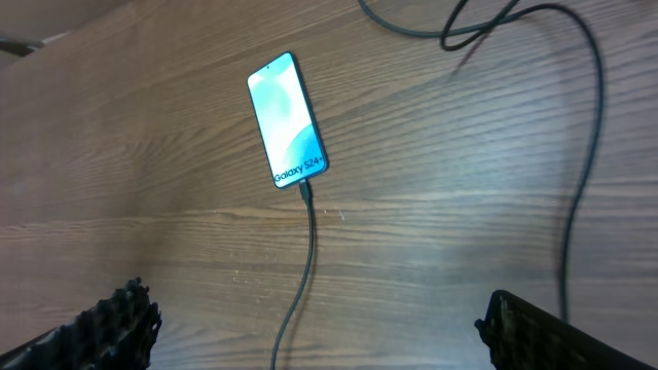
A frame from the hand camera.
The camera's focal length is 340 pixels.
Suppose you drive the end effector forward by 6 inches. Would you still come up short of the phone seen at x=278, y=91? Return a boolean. true
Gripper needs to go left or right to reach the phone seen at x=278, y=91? left
